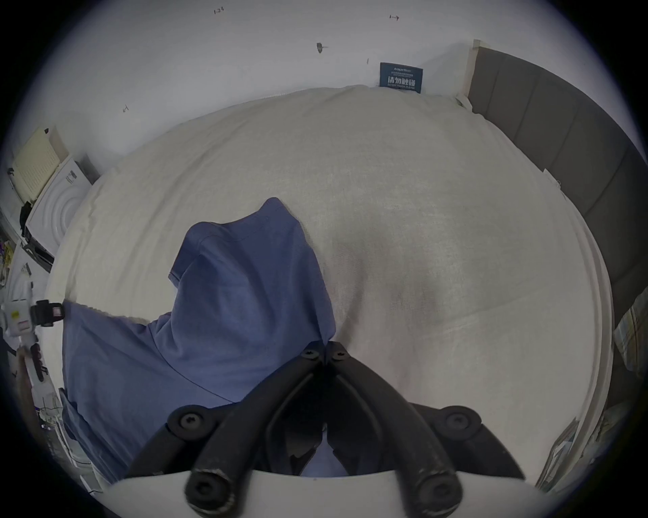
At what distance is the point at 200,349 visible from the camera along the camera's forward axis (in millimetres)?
123

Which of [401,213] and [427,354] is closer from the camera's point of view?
[427,354]

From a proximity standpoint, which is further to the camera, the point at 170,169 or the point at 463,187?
the point at 170,169

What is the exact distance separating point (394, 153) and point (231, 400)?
335 millimetres

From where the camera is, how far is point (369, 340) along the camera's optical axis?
0.130 meters

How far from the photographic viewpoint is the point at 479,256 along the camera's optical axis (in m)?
0.149

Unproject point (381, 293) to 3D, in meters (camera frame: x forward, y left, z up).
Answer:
(0.145, -0.045, -0.027)

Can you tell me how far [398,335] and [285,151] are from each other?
10.96 inches

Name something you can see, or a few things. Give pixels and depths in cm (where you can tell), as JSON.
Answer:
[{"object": "grey padded headboard", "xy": [561, 140]}, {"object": "cloth", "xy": [316, 316], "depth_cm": 13.7}, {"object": "shirt", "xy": [242, 297], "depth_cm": 14.4}]

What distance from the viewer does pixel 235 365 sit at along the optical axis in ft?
0.399

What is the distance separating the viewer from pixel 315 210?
0.191 m

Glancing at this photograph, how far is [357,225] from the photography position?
0.178 metres

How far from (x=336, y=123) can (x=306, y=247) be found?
0.914 feet

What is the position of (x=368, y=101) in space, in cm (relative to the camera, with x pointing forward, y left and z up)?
(38.4, -11.7, 41.6)

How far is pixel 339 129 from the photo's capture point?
11.21 inches

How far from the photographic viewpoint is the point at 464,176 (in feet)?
0.678

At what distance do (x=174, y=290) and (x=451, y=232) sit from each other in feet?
0.950

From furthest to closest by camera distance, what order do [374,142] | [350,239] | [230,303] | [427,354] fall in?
[374,142]
[350,239]
[230,303]
[427,354]
